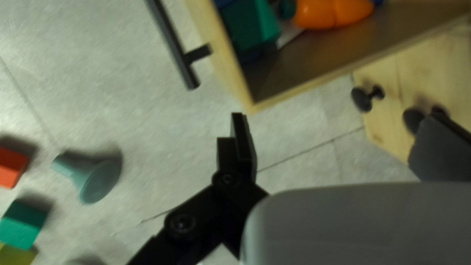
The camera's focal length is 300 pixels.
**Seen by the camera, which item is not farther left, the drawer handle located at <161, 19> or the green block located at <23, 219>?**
the drawer handle

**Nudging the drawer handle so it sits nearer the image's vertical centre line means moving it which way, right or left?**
right

